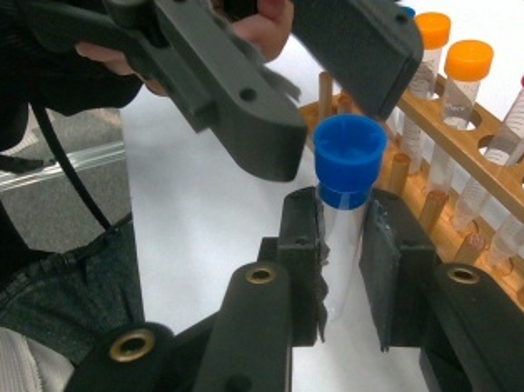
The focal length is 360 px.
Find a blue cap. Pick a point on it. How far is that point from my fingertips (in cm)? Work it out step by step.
Where the fingertips would meet: pixel (333, 220), depth ≈ 11.2 cm
Blue cap: pixel (347, 137), depth ≈ 7.7 cm
Forward = object depth - fingertip depth = 7.7 - 11.2 = -3.5 cm
Right of the fingertips ≈ 0.0 cm
Down from the fingertips ≈ -2.0 cm
Straight-line distance = sqrt(forward^2 + right^2 + down^2) = sqrt((-3.5)^2 + 0.0^2 + (-2.0)^2) = 4.0 cm
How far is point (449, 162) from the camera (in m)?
0.219
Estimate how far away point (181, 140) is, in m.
0.328
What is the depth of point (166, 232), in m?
0.267
